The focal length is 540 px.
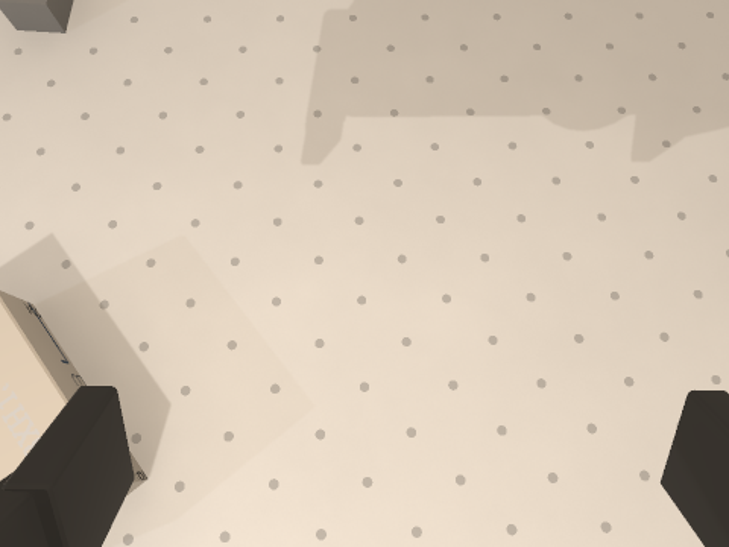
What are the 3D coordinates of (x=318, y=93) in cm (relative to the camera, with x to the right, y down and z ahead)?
(-2.1, -8.1, 24.2)

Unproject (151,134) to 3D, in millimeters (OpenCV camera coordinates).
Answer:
(-93, -61, 232)

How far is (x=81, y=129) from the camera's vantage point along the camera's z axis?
0.231 m

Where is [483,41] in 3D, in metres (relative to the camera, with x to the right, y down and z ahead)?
(0.055, -0.108, 0.254)

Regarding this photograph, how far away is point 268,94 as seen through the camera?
9.47 inches

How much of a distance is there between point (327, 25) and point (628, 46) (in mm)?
141

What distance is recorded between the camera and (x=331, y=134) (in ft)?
0.776

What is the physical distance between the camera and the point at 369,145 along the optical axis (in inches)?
9.30

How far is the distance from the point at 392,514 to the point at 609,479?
0.266 ft

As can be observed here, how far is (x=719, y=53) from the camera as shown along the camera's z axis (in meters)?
0.258

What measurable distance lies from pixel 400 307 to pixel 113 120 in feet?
0.491

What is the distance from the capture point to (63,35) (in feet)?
0.801

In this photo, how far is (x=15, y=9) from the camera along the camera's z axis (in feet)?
0.759

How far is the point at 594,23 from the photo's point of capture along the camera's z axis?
0.853 ft

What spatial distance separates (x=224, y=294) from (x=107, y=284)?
4.7 cm

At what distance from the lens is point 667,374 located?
215 mm
